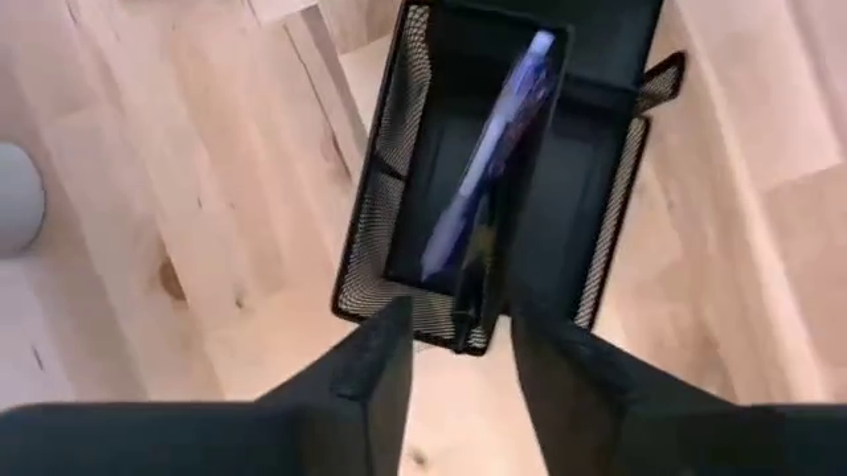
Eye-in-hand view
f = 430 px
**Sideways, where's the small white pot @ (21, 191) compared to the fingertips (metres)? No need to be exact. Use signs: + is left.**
+0.24

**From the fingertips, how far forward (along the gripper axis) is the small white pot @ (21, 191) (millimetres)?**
134

